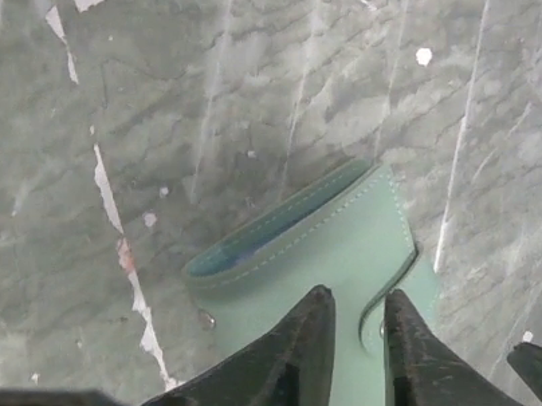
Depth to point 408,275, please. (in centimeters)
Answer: 20.2 cm
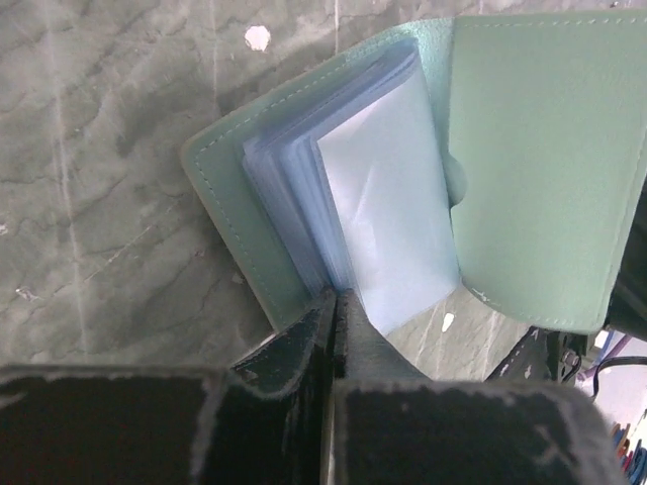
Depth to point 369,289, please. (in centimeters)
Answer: 14.6 cm
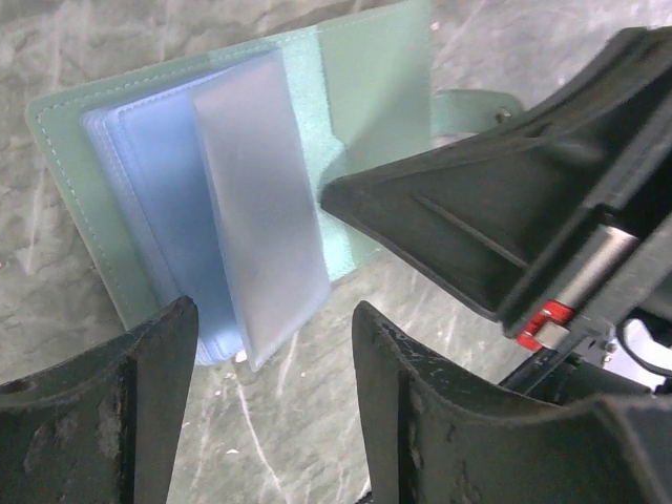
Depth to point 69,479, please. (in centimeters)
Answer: 6.0 cm
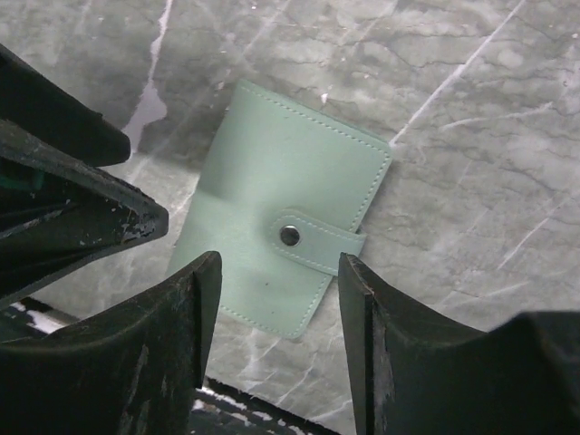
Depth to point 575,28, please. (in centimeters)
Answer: 15.9 cm
